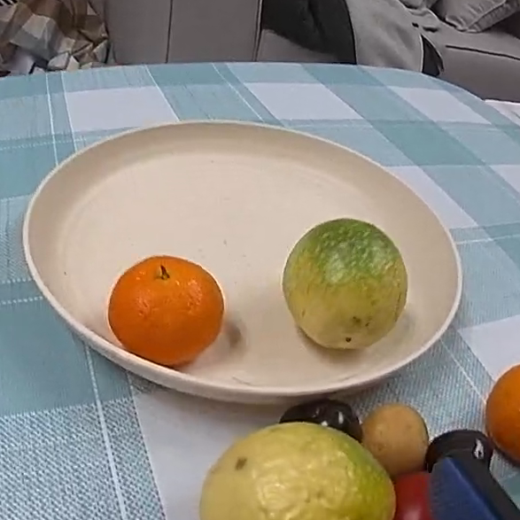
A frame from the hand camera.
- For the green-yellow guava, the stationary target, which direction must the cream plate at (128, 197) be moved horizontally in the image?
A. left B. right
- B
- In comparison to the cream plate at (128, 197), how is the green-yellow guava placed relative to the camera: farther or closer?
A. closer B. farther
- A
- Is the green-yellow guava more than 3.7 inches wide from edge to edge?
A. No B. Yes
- A
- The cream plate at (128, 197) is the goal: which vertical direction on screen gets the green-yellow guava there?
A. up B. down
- A
